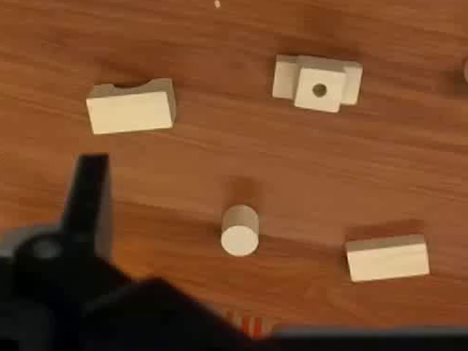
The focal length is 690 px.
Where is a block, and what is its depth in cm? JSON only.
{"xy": [128, 110], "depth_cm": 51.0}
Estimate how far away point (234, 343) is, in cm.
8.6
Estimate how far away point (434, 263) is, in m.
0.561
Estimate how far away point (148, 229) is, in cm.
58.5
